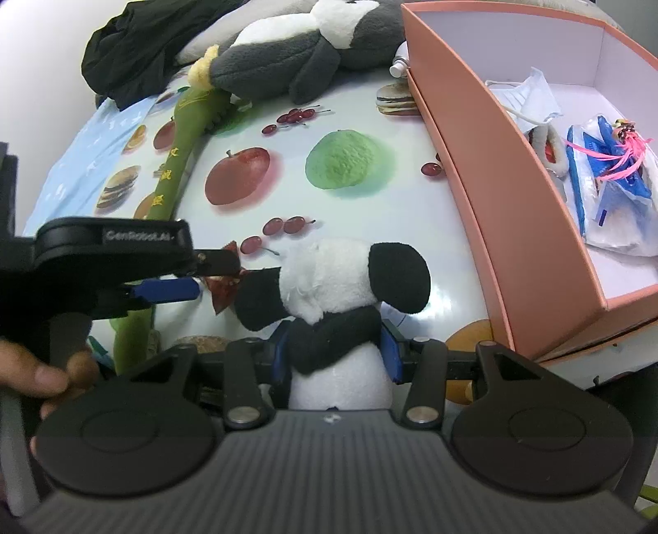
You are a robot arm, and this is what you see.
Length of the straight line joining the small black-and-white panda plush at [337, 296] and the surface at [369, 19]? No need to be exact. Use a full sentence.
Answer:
distance from the small black-and-white panda plush at [337, 296] to the surface at [369, 19] is roughly 36 cm
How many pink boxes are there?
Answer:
One
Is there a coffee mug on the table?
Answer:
No, there is no coffee mug in view.
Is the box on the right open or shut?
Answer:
Open
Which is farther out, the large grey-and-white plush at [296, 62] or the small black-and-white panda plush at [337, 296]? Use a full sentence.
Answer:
As for the large grey-and-white plush at [296, 62] and the small black-and-white panda plush at [337, 296], the farther away is the large grey-and-white plush.
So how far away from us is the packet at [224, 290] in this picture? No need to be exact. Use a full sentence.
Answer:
The packet at [224, 290] has a depth from the camera of 24 cm.
